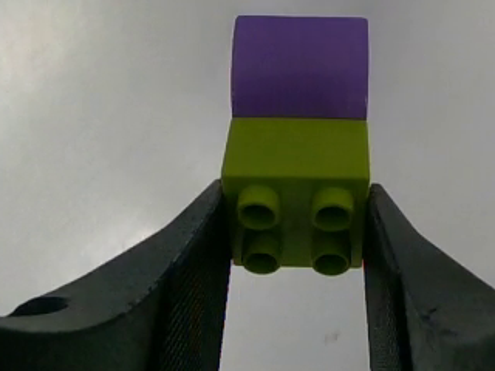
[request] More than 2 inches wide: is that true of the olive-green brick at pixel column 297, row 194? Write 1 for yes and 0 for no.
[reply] 0
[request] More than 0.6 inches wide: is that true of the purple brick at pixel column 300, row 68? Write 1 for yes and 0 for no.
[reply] 1
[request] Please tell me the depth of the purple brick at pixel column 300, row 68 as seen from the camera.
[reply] About 5.5 inches
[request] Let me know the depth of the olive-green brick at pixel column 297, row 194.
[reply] About 5.0 inches
